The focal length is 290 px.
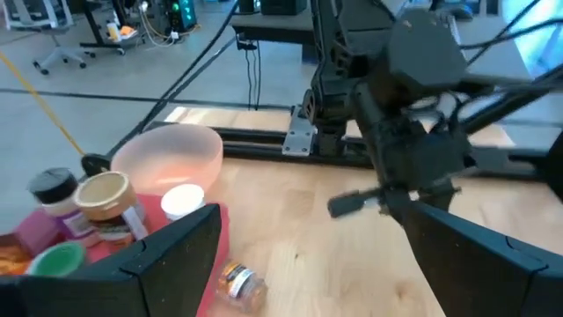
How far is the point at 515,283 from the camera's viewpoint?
6.1 cm

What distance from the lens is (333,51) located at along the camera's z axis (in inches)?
13.04

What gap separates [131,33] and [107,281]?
4351mm

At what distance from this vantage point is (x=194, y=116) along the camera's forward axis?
0.67m

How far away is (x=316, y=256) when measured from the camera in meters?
0.37

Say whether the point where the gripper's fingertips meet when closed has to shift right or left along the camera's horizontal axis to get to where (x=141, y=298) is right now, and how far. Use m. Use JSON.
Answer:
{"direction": "left", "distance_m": 0.040}

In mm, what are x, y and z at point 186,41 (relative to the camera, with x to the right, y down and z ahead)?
(-1322, -1630, 3868)

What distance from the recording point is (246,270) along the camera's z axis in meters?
0.32

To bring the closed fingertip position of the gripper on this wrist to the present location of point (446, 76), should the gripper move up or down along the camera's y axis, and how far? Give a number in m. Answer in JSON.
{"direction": "up", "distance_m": 0.084}

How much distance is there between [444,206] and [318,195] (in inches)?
8.23

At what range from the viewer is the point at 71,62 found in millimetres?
3434

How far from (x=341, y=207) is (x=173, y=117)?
1.715ft

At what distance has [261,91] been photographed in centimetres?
264.3

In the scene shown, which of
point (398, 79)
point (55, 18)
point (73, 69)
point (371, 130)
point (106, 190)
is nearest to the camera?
point (398, 79)

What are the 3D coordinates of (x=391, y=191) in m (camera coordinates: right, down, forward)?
(0.103, 0.029, 0.274)

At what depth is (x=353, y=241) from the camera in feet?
1.27

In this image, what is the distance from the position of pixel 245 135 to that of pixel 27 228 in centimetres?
35.2

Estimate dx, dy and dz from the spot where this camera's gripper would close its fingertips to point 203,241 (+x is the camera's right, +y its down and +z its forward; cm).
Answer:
(-3.5, 0.6, -2.0)

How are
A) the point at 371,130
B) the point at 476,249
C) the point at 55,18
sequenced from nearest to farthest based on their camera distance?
the point at 476,249
the point at 371,130
the point at 55,18

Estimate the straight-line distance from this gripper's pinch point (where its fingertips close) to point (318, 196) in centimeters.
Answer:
35.1

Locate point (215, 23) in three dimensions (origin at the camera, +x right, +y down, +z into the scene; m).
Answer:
(-1.083, -2.174, 4.470)

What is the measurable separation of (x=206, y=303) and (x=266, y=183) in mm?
214

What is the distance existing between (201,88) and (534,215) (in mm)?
2763

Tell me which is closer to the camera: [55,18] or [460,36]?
[460,36]

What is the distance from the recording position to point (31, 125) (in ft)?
7.60

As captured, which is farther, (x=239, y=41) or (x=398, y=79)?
(x=239, y=41)

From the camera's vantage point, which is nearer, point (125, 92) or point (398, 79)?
point (398, 79)
